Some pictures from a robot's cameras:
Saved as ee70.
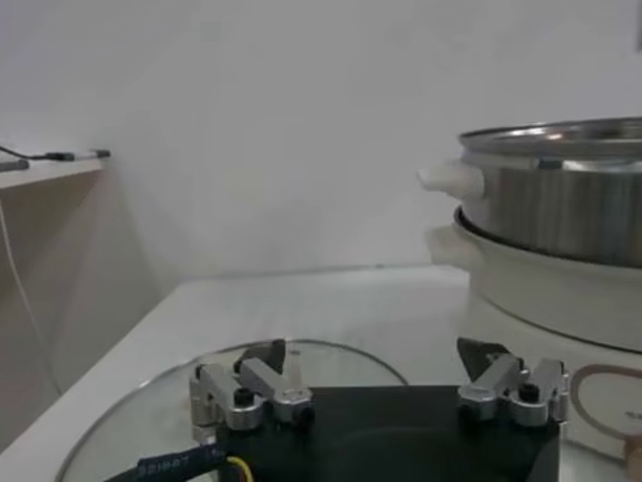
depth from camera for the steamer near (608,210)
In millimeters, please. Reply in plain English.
The estimated depth of the steamer near (608,210) from the camera is 240 millimeters.
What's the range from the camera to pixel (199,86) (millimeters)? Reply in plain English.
The distance between the lens and pixel (199,86) is 654 millimeters.
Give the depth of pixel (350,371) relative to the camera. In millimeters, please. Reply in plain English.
The range from the camera to pixel (350,371) is 421 millimeters.
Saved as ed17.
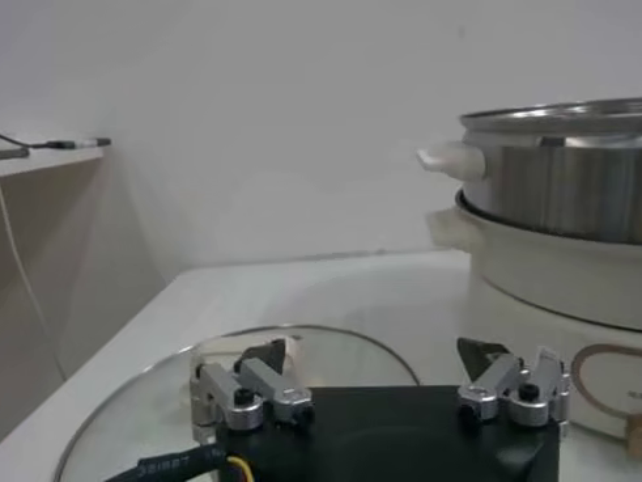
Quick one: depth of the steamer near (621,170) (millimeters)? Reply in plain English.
Relative to the camera, the steamer near (621,170) sits at a depth of 229 millimeters.
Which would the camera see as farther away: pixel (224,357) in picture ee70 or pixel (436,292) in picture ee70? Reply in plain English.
As for pixel (224,357) in picture ee70 and pixel (436,292) in picture ee70, the farther away is pixel (436,292) in picture ee70.
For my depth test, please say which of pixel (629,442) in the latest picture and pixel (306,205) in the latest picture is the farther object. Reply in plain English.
Between pixel (629,442) in the latest picture and pixel (306,205) in the latest picture, the object deeper in the scene is pixel (306,205) in the latest picture.
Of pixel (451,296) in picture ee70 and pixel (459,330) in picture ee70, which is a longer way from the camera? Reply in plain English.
For pixel (451,296) in picture ee70 versus pixel (459,330) in picture ee70, the deeper object is pixel (451,296) in picture ee70.
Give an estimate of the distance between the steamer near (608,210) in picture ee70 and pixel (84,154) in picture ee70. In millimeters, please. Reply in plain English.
Straight-line distance, the steamer near (608,210) in picture ee70 to pixel (84,154) in picture ee70: 692 millimeters.
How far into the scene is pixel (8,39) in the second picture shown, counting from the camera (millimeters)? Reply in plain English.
Pixel (8,39) in the second picture shown lies at roughly 665 millimeters from the camera.
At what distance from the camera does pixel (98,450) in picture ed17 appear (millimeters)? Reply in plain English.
From where the picture was taken, pixel (98,450) in picture ed17 is about 341 millimeters away.
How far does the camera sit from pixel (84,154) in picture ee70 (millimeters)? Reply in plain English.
Pixel (84,154) in picture ee70 sits 674 millimeters from the camera.
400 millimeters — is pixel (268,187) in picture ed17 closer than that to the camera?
No
